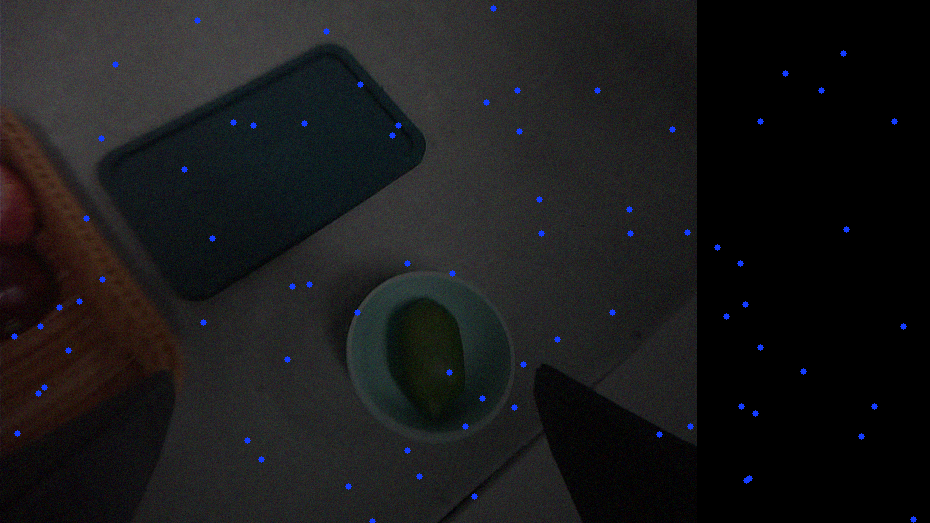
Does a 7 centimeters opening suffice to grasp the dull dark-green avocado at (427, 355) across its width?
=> yes
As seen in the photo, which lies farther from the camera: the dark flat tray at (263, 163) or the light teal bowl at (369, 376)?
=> The dark flat tray is further.
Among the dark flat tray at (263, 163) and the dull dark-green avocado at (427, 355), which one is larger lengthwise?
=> The dark flat tray, I'd say.
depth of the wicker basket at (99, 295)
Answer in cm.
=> 36.1 centimeters.
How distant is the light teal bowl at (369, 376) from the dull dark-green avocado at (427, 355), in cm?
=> Around 4.9 centimeters.
